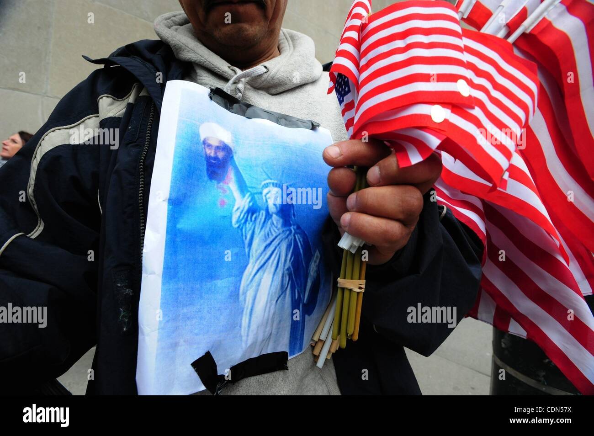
[request] Ranking the gray hooded sweatshirt at (276, 95) and the jacket zipper at (143, 156) by distance from the camera, which comes out farther?
[reply] gray hooded sweatshirt
[request] What's the depth to the black duct tape at (258, 111)? [centimeters]
[reply] 45.9
[request] Looking at this photo, what's the depth of the hood at (213, 64)? [centimeters]
[reply] 49.2
